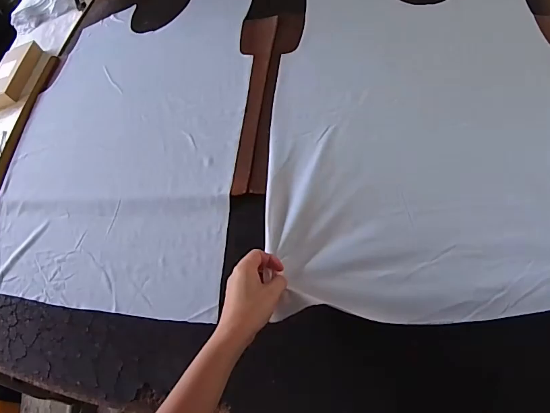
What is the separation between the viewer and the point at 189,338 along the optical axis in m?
0.551

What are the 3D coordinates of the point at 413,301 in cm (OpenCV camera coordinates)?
(17.0, 11.8, 48.3)

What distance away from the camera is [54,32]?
1477 mm

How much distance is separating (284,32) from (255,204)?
380 millimetres

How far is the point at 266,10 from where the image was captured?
2.667ft

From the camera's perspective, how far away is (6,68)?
1.356 meters

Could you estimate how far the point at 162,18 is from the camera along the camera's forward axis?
35.14 inches

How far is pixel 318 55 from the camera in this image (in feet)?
2.371

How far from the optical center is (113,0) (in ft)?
3.288

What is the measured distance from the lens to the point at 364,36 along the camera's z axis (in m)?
0.725

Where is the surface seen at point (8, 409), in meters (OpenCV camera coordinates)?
(-0.570, 0.411, 0.657)

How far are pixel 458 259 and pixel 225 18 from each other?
67.8 cm

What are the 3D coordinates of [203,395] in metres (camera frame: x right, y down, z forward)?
(-0.074, 0.185, 0.378)

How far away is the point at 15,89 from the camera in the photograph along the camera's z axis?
4.406 ft

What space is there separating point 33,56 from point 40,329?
126.7 centimetres
